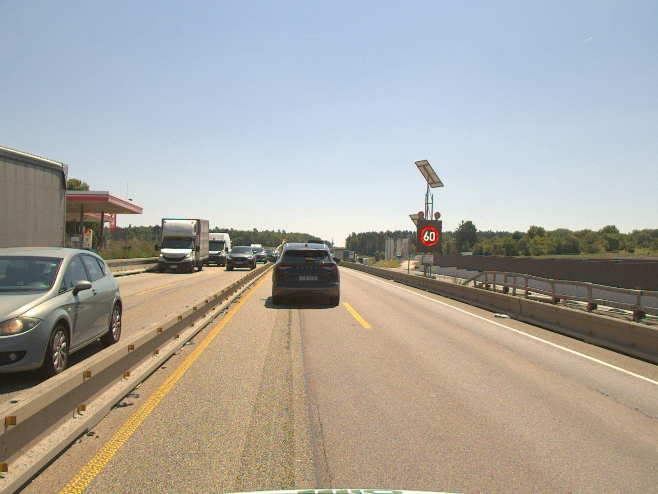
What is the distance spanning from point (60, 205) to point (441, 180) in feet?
81.4

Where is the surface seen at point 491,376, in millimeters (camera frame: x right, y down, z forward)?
(1968, 1488, 8098)

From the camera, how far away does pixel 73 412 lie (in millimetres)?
5238

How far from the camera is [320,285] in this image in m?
16.5

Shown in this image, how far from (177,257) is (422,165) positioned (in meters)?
15.1

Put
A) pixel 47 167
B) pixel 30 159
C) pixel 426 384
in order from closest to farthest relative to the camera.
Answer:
pixel 426 384, pixel 30 159, pixel 47 167

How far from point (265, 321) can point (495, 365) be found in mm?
5878

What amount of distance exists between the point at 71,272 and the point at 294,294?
25.3ft

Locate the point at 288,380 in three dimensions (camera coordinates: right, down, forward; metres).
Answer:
(-0.45, 1.45, 7.54)

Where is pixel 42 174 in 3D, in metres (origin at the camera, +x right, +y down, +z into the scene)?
(-6.08, -1.46, 13.93)

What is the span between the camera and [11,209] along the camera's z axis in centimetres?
1246

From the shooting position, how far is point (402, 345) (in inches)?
410

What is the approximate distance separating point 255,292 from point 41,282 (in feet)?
43.7

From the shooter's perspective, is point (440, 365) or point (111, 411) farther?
point (440, 365)

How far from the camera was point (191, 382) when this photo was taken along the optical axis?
738cm

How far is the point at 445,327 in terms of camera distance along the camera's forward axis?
13016 mm

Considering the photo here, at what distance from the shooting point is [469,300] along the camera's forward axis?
20425mm

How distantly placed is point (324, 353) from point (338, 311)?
645 cm

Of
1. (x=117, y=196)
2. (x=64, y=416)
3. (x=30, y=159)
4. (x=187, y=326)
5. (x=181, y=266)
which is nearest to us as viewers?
(x=64, y=416)

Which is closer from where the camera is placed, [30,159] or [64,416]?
[64,416]

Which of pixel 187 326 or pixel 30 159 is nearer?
pixel 187 326

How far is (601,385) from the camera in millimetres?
7603

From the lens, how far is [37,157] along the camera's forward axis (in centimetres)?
1360
